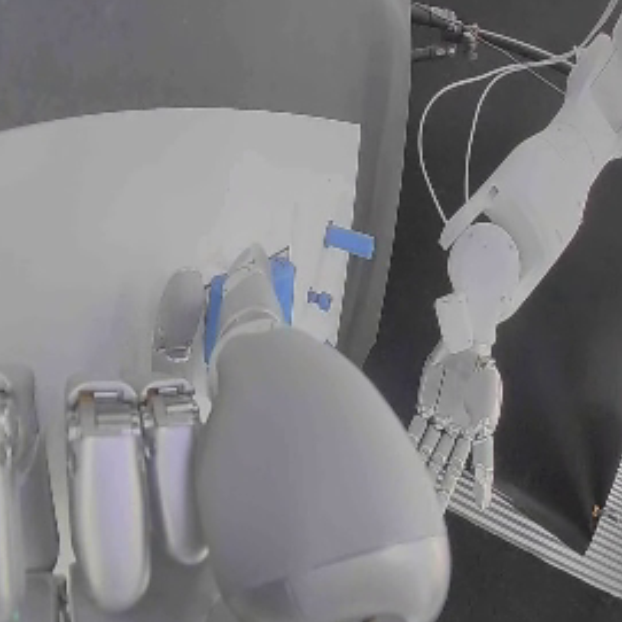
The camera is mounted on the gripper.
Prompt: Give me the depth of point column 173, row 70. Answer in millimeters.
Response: approx. 114 mm

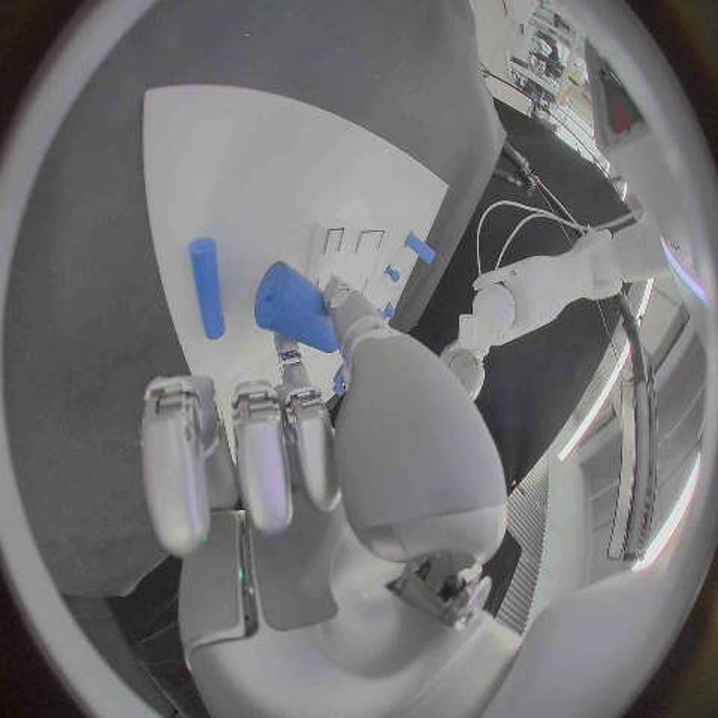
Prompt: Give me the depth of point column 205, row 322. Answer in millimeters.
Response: approx. 101 mm

